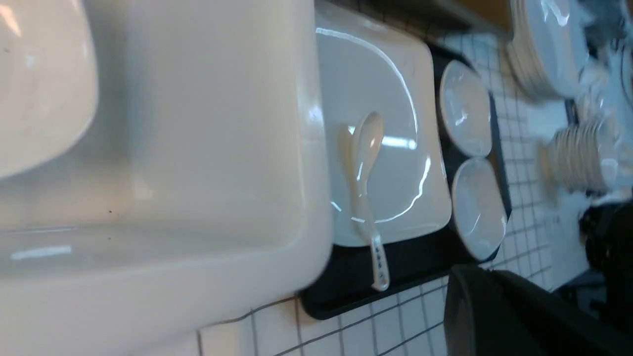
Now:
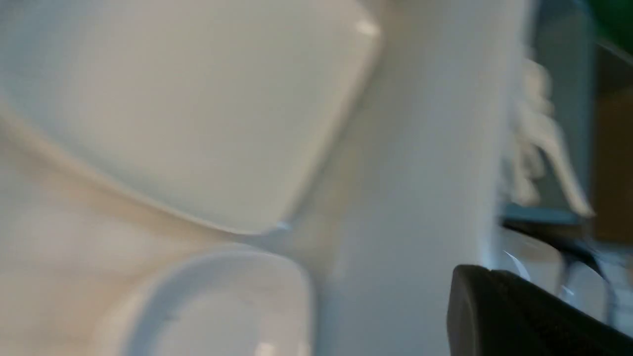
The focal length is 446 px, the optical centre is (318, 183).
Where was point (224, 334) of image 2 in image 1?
out of view
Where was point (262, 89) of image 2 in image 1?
out of view
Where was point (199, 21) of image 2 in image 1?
out of view
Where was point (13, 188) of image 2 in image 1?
out of view
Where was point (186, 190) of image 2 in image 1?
out of view
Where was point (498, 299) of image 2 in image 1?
on the gripper
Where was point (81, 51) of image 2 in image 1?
out of view
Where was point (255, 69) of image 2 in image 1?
out of view
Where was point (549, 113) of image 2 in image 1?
out of view
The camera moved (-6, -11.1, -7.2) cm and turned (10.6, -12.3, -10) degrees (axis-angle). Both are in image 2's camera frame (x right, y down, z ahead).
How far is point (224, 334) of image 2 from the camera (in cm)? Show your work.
In image 1: out of view, so can't triangulate
Depth ~ 28.8 cm
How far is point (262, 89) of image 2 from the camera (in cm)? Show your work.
In image 1: out of view, so can't triangulate
Depth ~ 34.7 cm
